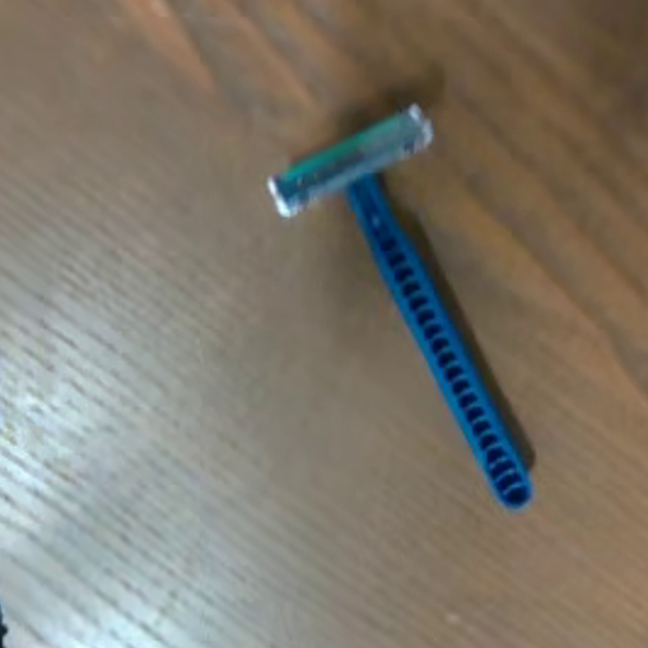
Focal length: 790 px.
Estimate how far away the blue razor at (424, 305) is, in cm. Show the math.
Real span ~ 11.7 cm
Edges: (342, 141), (524, 505)
Span in the image = sqrt((524 - 342)**2 + (505 - 141)**2) = 407 px
Distance = focal length * real span / span in the image = 790 * 11.7 / 407 = 22.7 cm
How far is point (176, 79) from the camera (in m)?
0.22
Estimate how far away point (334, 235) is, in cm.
22.5
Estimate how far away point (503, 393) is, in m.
0.23
